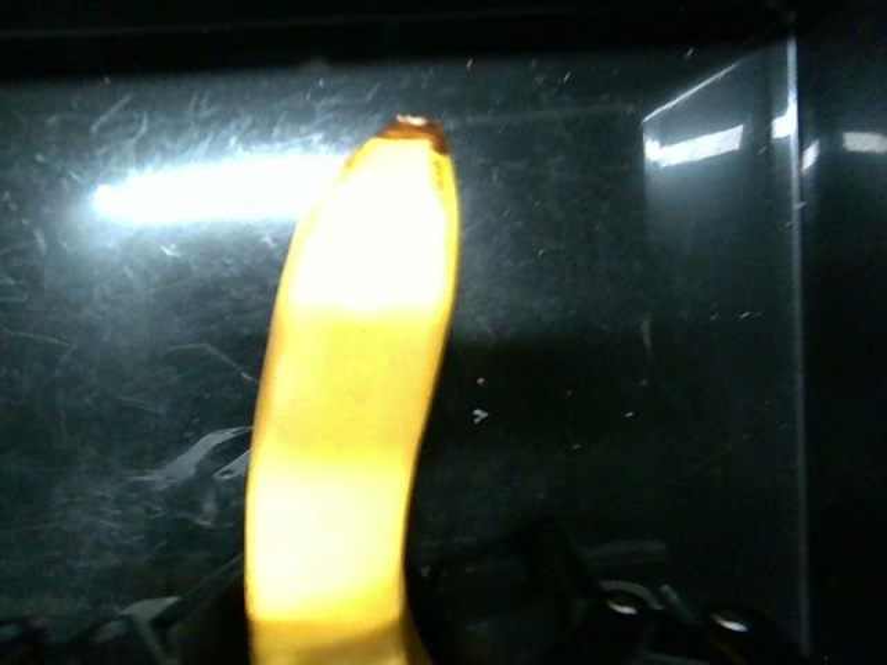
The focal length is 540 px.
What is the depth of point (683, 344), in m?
0.145
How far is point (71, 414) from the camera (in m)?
0.130
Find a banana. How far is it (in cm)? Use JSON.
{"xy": [367, 280], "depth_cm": 9.8}
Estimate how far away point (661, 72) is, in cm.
13.6
